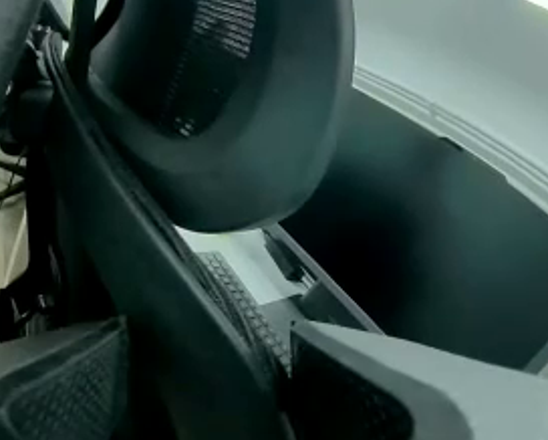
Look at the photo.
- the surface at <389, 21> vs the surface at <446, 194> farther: the surface at <389, 21>
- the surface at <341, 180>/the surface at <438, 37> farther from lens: the surface at <438, 37>
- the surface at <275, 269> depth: 2.4 feet
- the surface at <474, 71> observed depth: 8.6 feet
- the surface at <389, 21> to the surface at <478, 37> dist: 3.3 feet
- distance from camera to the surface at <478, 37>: 8.5 feet
